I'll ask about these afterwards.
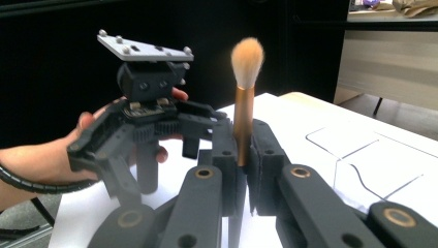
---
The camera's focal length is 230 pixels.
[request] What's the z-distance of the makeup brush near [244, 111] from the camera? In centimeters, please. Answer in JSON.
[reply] {"result_cm": 8.2}
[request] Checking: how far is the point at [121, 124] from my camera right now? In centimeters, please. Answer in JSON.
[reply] {"result_cm": 19.8}
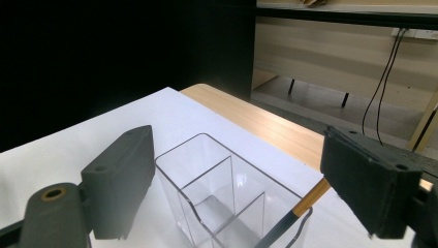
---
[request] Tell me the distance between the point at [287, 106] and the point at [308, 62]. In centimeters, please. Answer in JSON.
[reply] {"result_cm": 40.6}
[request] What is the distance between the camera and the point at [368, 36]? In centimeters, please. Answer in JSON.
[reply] {"result_cm": 108.6}
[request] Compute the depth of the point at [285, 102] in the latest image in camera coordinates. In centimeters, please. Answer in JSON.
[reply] {"result_cm": 173.7}
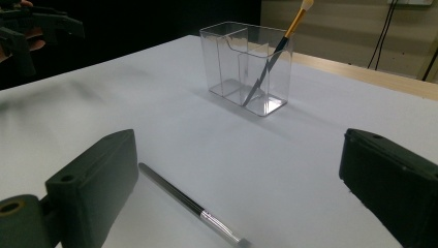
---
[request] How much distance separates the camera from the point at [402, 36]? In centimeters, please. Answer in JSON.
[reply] {"result_cm": 113.0}
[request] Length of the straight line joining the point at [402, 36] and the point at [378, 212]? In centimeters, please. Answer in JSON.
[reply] {"result_cm": 145.5}
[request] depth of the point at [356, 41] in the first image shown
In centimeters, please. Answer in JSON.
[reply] {"result_cm": 137.9}
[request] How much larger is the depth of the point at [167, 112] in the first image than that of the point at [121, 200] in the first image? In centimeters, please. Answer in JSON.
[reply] {"result_cm": 8.6}
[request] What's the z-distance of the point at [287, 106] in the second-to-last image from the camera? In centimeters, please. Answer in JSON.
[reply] {"result_cm": 169.0}
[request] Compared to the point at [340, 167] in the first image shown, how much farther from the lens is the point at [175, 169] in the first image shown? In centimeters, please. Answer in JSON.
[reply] {"result_cm": 5.7}
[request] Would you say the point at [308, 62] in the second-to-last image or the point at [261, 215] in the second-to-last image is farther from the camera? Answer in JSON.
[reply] {"result": "point at [308, 62] in the second-to-last image"}
